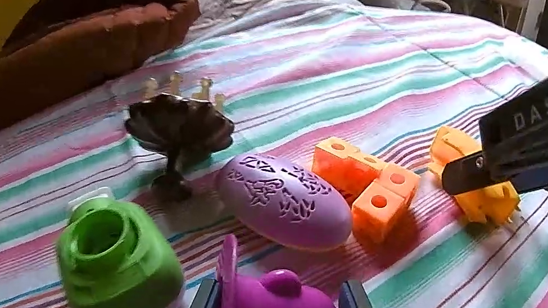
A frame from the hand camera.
The longest visible dimension of the purple oval case at (282,202) is 74mm.
The estimated distance from the brown blanket at (63,45) to the purple oval case at (282,202) is 269mm.
Between the dark brown footed dish at (177,135) and the striped bedspread at (399,72), the one more in the foreground is the dark brown footed dish.
The distance of the striped bedspread at (399,72) from the dark brown footed dish at (177,135) is about 227mm.
Between the purple oval case at (282,202) and the brown blanket at (63,45), the one more in the foreground is the purple oval case.
